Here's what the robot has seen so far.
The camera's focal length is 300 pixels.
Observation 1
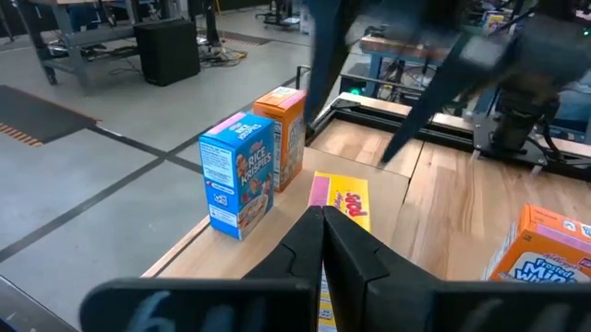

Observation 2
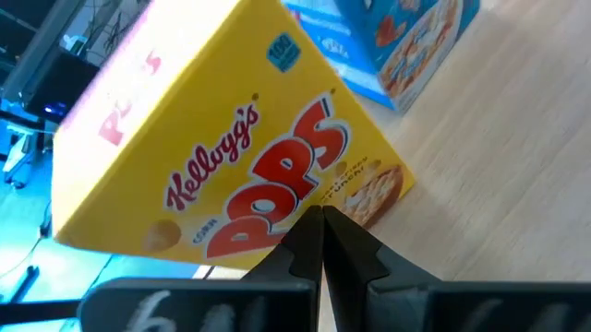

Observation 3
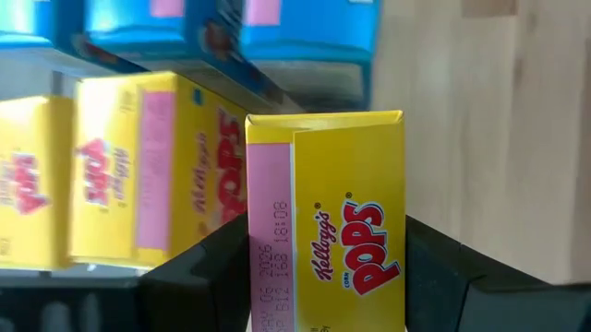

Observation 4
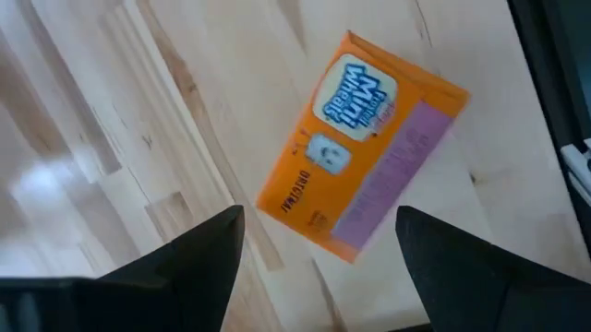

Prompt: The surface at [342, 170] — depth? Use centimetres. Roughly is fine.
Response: 10 centimetres

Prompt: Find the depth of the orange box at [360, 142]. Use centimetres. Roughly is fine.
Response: 10 centimetres

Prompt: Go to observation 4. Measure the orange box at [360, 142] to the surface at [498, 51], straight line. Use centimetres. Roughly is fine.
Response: 15 centimetres

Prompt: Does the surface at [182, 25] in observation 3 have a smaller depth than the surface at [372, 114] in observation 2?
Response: yes

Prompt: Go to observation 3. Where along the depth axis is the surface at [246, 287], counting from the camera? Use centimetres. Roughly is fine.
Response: 8 centimetres

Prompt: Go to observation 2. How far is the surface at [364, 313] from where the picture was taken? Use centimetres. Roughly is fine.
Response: 6 centimetres

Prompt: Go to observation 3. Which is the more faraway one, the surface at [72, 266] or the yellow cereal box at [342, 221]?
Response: the surface at [72, 266]

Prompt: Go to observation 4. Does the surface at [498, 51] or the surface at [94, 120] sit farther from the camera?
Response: the surface at [94, 120]

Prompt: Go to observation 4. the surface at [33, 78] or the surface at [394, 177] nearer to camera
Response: the surface at [394, 177]

